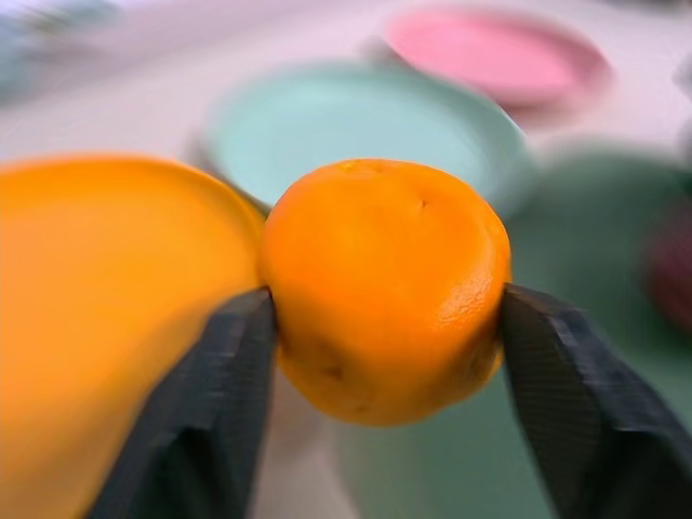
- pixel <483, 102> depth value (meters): 0.307
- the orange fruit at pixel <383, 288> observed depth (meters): 0.089
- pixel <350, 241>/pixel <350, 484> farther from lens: pixel <350, 484>
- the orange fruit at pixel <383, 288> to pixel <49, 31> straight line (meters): 0.471
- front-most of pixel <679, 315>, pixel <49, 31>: pixel <679, 315>
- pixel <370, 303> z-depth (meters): 0.088
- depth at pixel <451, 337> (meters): 0.089
